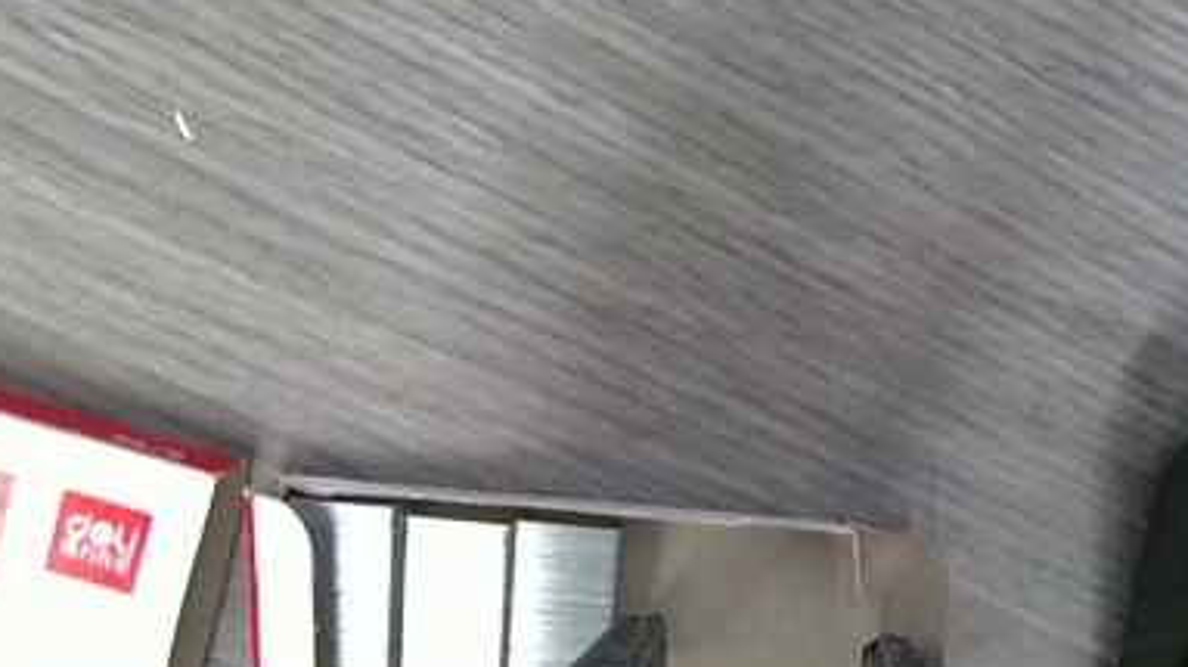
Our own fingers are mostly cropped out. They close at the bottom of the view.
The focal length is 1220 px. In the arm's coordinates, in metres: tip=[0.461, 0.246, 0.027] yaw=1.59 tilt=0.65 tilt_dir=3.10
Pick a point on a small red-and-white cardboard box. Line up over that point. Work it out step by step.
Small red-and-white cardboard box: pixel (7, 563)
Spot straight below the gripper: (757, 650)
Error right in the picture ≈ -0.084 m
Error up in the picture ≈ 0.015 m
Picture right, in the arm's axes = (cos(yaw), sin(yaw)) = (cos(1.59), sin(1.59)) = (-0.019, 1.000)
Picture up, in the arm's axes = (-sin(yaw), cos(yaw)) = (-1.000, -0.019)
Move = error right * picture right + error up * picture up = -0.084 * (-0.019, 1.000) + 0.015 * (-1.000, -0.019) = (-0.013, -0.084) m
New position = tip + move = (0.461, 0.246) + (-0.013, -0.084) = (0.448, 0.162) m
Distance to move = sqrt((-0.013)^2 + (-0.084)^2) = 0.085 m
Already lined up (within 0.02 m)? 0.085 >= 0.02, so no
